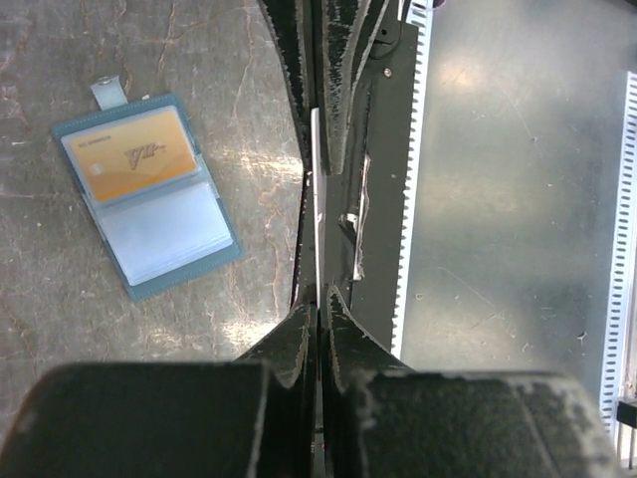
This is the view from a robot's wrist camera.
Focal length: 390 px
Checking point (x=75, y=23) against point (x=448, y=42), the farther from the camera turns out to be point (x=448, y=42).
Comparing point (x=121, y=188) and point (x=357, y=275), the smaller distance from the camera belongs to point (x=121, y=188).
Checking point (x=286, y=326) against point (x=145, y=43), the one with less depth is point (x=286, y=326).
